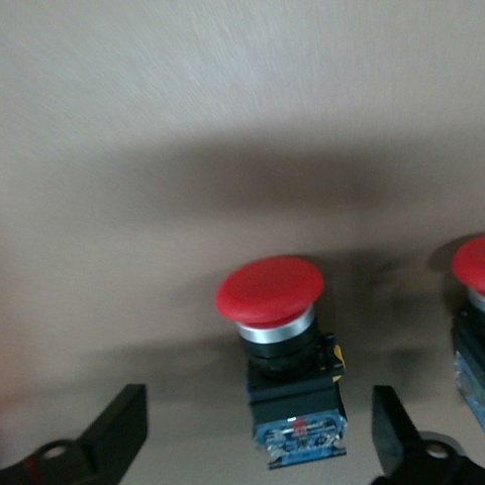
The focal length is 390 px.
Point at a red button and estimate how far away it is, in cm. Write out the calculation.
Location: (269, 292)
Opposite edges: (223, 315), (316, 269)
Span in the image = √((316 - 223)² + (315 - 269)²) = 104 px
Actual span ≈ 3.7 cm
Depth = focal length · actual span / span in the image = 390 · 3.7 / 104 = 13.9 cm
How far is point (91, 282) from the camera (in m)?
0.154
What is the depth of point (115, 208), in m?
0.146
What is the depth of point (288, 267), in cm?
14.7
